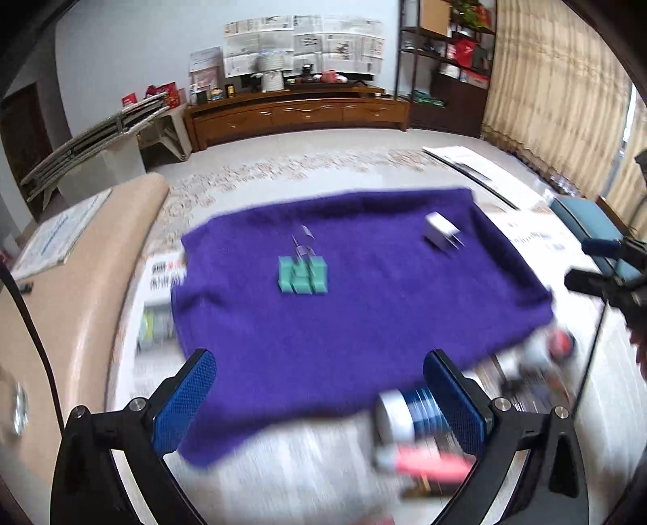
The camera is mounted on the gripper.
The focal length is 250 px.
In camera coordinates, the purple towel @ (363,323) has a depth of 20.5 cm.
Measured from the camera, the surface at (467,332) is 19.4 cm away.
In the depth comparison of the surface at (398,404) and the surface at (301,126), the closer one is the surface at (398,404).
The distance from the camera to the surface at (385,78) is 170.1 cm.
Between the surface at (296,295) and the surface at (337,130), the one that comes first in depth is the surface at (296,295).
A straight line from the surface at (467,332) to the purple towel @ (363,323) would be 9.8 cm long.
